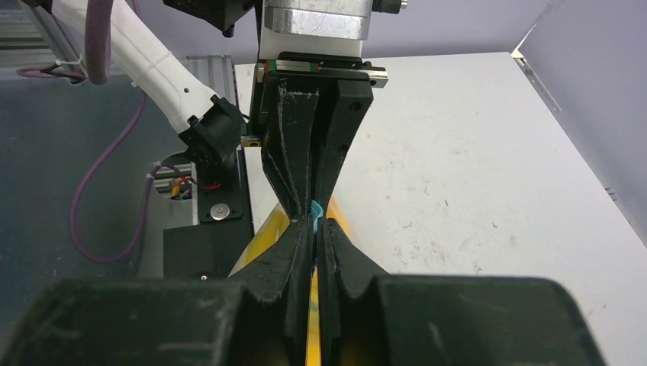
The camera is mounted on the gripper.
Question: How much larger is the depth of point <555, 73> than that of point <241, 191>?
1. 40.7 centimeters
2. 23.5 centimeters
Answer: 2

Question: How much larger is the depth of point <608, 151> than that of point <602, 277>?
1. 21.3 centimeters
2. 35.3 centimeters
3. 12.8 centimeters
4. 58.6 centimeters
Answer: 3

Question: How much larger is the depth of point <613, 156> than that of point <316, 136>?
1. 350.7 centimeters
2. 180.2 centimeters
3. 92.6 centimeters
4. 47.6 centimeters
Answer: 4

